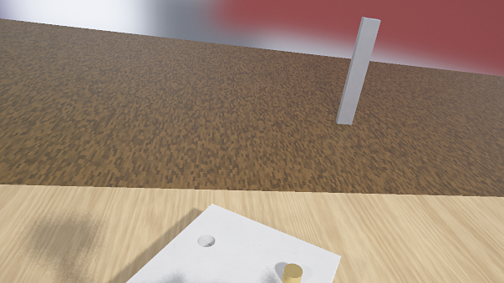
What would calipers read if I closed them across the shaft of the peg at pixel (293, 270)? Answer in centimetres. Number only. 1.5
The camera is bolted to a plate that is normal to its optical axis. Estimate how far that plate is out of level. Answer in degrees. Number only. 63
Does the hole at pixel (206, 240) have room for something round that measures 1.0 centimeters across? Yes.
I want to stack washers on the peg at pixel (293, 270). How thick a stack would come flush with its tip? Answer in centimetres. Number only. 1.2
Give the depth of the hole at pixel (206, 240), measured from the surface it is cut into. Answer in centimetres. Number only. 1.3
